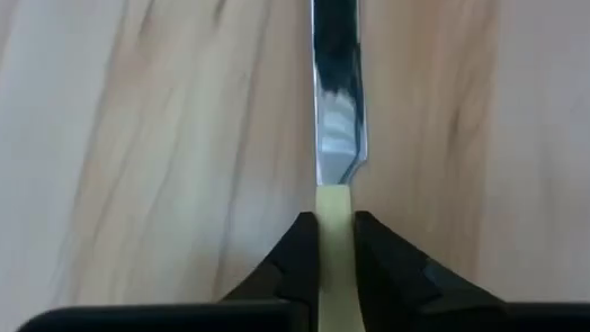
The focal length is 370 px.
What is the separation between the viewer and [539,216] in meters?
0.090

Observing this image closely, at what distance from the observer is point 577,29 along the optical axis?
0.094 metres

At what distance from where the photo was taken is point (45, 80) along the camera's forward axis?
0.383 ft

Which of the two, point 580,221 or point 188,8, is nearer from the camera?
point 580,221

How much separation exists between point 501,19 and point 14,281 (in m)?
0.160

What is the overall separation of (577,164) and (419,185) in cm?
4.0

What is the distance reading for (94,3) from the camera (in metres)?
0.118

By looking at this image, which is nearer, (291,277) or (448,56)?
(291,277)

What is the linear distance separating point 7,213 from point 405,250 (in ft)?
0.387

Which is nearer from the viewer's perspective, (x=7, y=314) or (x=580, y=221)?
(x=580, y=221)

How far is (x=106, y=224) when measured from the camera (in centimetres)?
10.8

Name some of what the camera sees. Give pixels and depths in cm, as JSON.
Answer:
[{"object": "knife", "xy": [336, 176], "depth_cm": 9.8}]

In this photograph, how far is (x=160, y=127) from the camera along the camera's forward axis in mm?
109

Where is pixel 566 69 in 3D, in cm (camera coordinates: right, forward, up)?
(7.1, 9.3, 2.5)

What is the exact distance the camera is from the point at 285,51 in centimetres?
10.6

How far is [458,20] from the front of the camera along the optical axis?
9.9 centimetres

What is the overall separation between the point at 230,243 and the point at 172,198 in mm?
21

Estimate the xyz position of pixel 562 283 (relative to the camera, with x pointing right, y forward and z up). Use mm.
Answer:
(66, 88, -29)
